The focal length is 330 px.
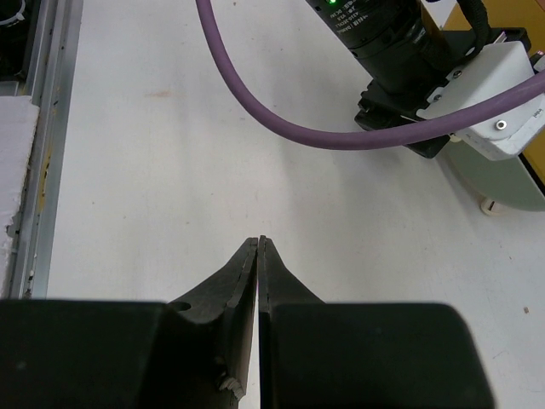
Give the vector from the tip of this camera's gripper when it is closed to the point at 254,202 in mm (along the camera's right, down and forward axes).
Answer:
(-14, -24, 217)

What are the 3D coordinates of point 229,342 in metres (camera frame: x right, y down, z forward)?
(-0.007, 0.022, 0.056)

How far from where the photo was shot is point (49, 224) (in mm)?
339

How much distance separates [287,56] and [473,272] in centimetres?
34.9

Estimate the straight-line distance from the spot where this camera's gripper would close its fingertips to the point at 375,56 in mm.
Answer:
178

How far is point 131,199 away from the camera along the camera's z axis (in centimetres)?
35.5

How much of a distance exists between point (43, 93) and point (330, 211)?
372mm

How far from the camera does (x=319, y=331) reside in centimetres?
3.2

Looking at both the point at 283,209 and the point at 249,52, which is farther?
the point at 249,52

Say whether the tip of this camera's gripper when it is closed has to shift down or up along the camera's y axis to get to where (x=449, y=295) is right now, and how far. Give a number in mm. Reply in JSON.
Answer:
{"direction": "down", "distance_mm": 73}

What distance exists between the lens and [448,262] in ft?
1.178

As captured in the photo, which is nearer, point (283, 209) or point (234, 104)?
point (283, 209)

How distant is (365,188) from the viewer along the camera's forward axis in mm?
384

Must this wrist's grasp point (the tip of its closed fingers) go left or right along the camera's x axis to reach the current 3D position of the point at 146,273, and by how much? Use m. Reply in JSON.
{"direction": "left", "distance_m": 0.118}

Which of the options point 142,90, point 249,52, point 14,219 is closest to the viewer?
point 14,219

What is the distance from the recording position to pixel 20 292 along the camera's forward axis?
313mm

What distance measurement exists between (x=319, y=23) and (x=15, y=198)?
1.449 ft

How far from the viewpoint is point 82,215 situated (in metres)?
0.345

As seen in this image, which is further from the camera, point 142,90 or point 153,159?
point 142,90

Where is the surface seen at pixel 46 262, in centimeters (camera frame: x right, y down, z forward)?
(-22.3, 5.2, 32.5)

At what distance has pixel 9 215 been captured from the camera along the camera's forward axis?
33.7 centimetres

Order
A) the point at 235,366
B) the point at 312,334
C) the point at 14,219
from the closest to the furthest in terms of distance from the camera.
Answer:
the point at 312,334 → the point at 235,366 → the point at 14,219

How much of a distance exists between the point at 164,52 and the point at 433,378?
0.485 metres

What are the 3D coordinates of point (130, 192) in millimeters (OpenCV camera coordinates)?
(-153, -19, 358)

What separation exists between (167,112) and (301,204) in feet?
0.638

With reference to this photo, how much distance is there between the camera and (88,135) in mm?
379

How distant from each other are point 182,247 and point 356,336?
0.327m
